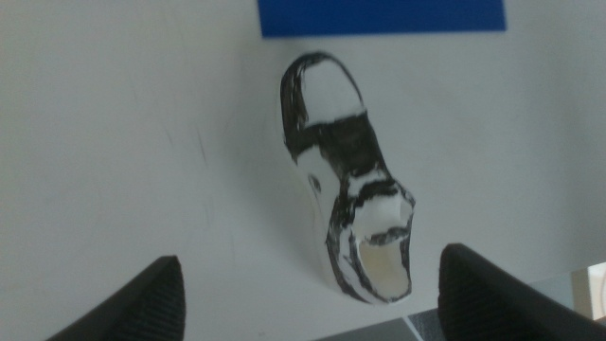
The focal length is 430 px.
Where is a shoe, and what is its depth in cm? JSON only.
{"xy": [365, 204], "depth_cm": 22.9}
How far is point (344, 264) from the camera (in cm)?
24.7
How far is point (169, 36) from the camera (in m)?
0.263
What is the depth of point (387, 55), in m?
0.307
